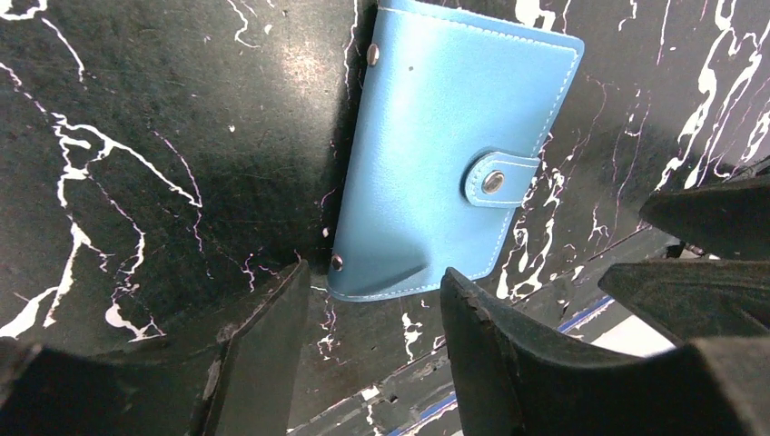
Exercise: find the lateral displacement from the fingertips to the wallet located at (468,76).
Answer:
It comes to 31 millimetres to the right.
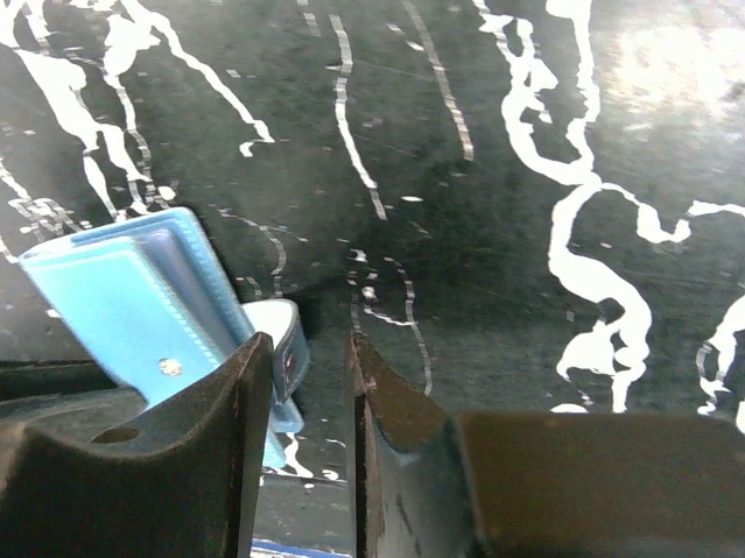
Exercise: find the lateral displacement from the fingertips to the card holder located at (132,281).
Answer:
It comes to 53 millimetres to the left.
